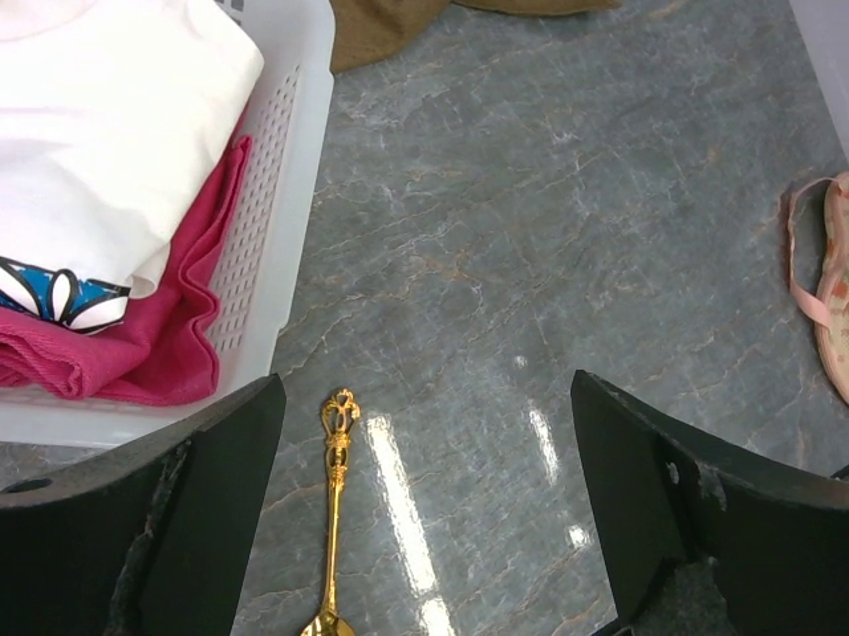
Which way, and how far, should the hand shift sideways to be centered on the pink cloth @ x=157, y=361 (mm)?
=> 141 millimetres left.
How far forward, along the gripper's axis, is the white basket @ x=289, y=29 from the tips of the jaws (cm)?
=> Approximately 23.2 centimetres.
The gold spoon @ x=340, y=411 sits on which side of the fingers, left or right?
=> left
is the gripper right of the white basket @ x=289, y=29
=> yes
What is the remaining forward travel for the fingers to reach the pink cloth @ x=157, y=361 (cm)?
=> Roughly 7.4 centimetres ahead of the tips.
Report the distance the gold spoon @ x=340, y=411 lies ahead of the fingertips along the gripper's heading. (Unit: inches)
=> The gold spoon @ x=340, y=411 is 3.7 inches ahead.
